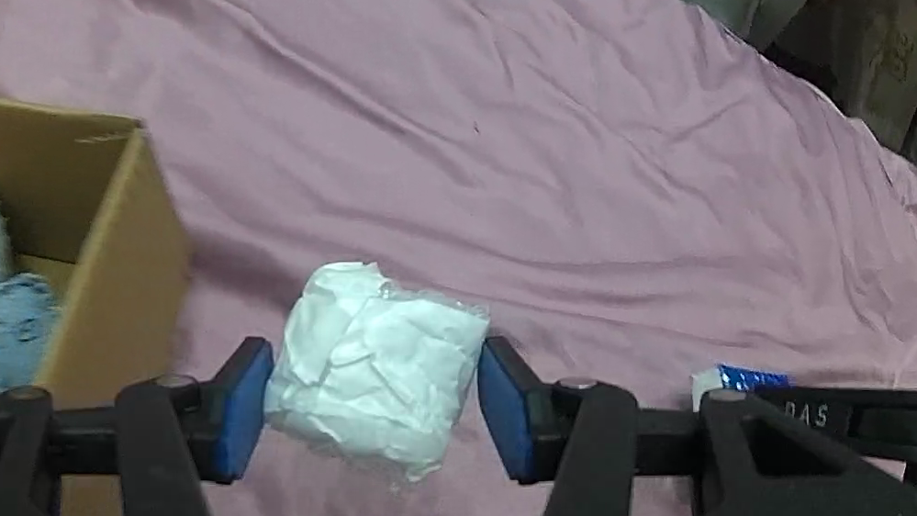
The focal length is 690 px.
In this image, is the white tissue wad at [376, 362] narrower than 2 centimetres? True or false? False
Which is the far one, the cardboard box at [81, 192] or the white tissue wad at [376, 362]? The cardboard box
Can you tell how far the pink sheet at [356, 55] is from the camera, in cm? 39.6 centimetres
